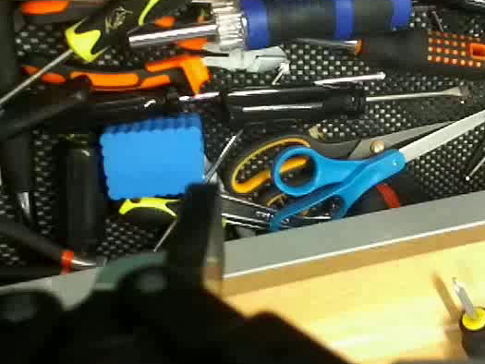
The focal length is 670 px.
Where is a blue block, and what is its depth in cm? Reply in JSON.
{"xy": [151, 150], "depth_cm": 45.6}
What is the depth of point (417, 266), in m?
0.469
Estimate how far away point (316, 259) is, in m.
0.466
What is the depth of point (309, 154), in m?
0.524
